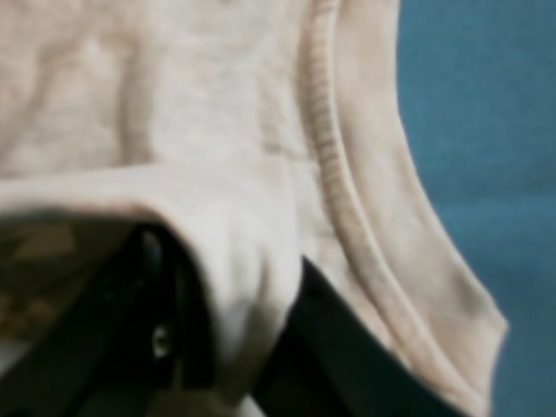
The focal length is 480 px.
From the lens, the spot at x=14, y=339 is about 12 centimetres away.
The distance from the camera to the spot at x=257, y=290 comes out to 9 centimetres.
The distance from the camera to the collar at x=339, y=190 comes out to 15 centimetres.
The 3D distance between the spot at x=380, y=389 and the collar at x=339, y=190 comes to 9 centimetres.
